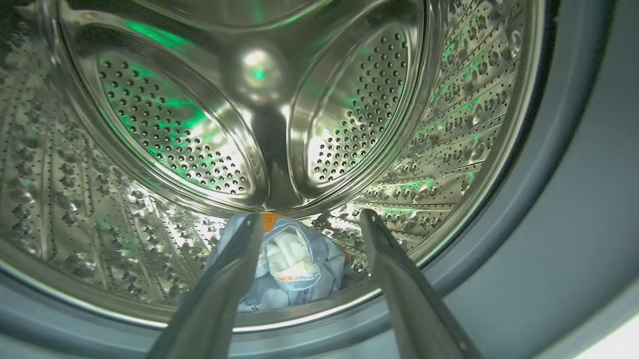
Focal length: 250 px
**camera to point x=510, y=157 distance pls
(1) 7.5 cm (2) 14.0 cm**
2

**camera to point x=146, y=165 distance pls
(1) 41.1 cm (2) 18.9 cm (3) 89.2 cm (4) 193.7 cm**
1

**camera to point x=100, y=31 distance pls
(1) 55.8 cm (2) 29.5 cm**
2

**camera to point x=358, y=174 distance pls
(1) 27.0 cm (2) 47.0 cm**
2

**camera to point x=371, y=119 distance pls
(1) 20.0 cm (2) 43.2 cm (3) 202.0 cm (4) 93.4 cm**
2

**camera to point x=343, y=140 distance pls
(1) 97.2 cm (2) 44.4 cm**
2

